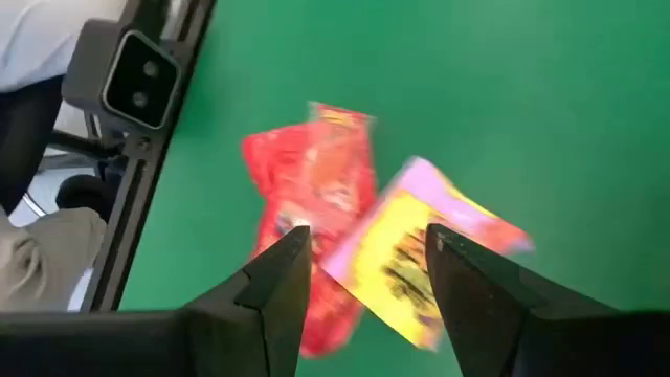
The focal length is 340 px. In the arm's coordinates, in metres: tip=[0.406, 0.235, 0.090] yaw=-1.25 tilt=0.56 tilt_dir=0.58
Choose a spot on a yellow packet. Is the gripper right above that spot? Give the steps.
Yellow packet: pixel (389, 257)
Spot straight below the gripper: (376, 247)
Error right in the picture ~ 0.008 m
Error up in the picture ~ -0.006 m
Picture right, in the arm's axes = (cos(yaw), sin(yaw)) = (cos(-1.25), sin(-1.25)) = (0.315, -0.949)
Picture up, in the arm's axes = (-sin(yaw), cos(yaw)) = (0.949, 0.315)
Move = error right * picture right + error up * picture up = 0.008 * (0.315, -0.949) + (-0.006) * (0.949, 0.315) = (-0.003, -0.009) m
New position = tip + move = (0.406, 0.235) + (-0.003, -0.009) = (0.403, 0.226) m
Length of the move = sqrt((-0.003)**2 + (-0.009)**2) = 0.009 m
Lined up (within 0.02 m)? 0.009 < 0.02, so yes
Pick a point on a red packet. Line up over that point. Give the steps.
Red packet: pixel (313, 199)
Spot straight below the gripper: (376, 247)
Error right in the picture ~ -0.033 m
Error up in the picture ~ 0.025 m
Picture right, in the arm's axes = (cos(yaw), sin(yaw)) = (cos(-1.25), sin(-1.25)) = (0.315, -0.949)
Picture up, in the arm's axes = (-sin(yaw), cos(yaw)) = (0.949, 0.315)
Move = error right * picture right + error up * picture up = -0.033 * (0.315, -0.949) + 0.025 * (0.949, 0.315) = (0.013, 0.039) m
New position = tip + move = (0.406, 0.235) + (0.013, 0.039) = (0.419, 0.274) m
Length of the move = sqrt(0.013**2 + 0.039**2) = 0.041 m
Already lined up (within 0.02 m)? 0.041 >= 0.02, so no
